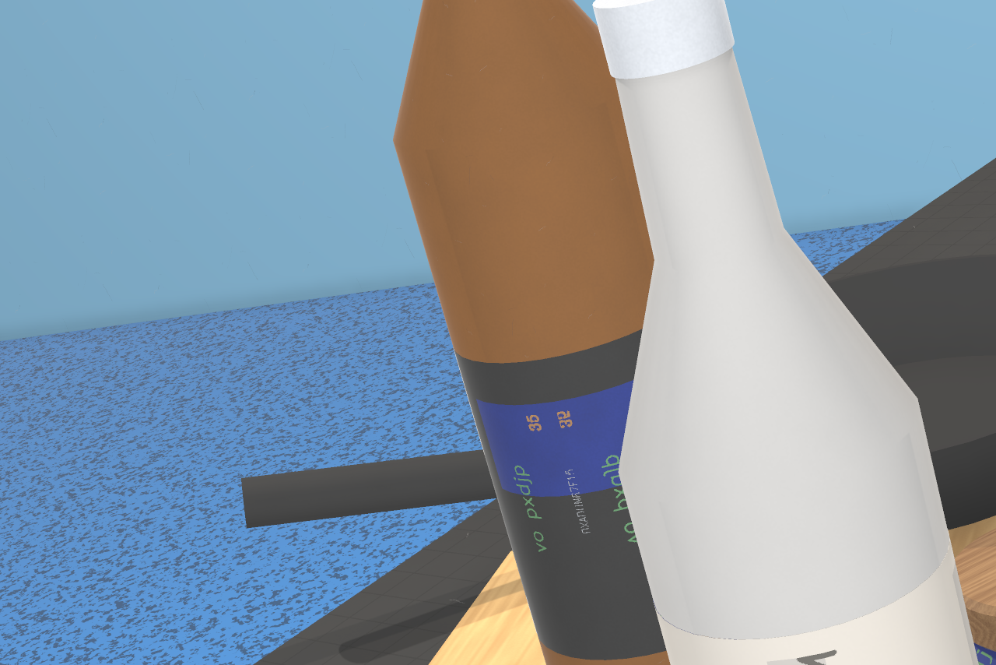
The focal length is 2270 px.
Q: Which is closer to the camera if you compare pixel [954, 491] and pixel [504, 210]? Answer in JSON.
A: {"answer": "pixel [504, 210]"}
Q: am i right that pixel [331, 488] is further from camera than pixel [633, 230]
Answer in JSON.
A: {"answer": true}
Q: What's the z-distance of pixel [79, 317] from the camera? [m] Answer in JSON.
A: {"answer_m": 4.143}
Q: Say which is more distant from the camera: pixel [380, 515] or pixel [768, 41]. Answer in JSON.
A: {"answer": "pixel [768, 41]"}
